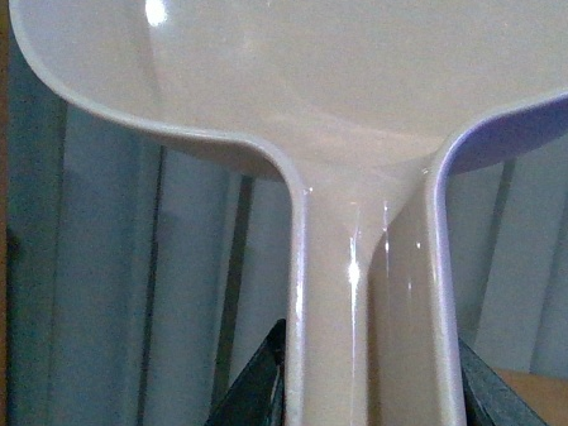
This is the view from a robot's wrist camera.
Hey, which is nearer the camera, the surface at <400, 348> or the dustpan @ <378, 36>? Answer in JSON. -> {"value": "surface at <400, 348>"}
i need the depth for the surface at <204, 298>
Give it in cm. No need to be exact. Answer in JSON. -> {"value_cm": 77}
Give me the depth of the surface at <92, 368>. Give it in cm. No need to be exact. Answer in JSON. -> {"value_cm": 80}
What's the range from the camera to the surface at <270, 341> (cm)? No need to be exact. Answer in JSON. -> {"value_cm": 9}
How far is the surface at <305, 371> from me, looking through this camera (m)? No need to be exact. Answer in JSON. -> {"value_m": 0.08}
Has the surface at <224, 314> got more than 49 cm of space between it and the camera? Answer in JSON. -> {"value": true}
